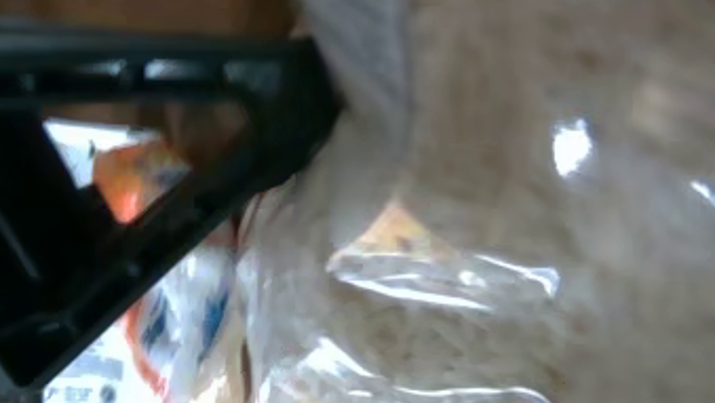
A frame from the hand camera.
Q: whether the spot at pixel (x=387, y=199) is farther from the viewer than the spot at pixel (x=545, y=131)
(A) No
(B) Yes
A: B
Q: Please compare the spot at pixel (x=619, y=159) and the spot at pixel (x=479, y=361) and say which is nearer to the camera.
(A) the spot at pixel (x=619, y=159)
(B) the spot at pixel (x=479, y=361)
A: A
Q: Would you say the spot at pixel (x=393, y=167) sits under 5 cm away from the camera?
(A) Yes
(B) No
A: B
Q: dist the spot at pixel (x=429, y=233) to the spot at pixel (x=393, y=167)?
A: 1.3 cm
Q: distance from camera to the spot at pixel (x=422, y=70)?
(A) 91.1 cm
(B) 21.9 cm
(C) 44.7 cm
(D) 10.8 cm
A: D
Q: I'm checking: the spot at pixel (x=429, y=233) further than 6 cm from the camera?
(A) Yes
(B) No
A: A
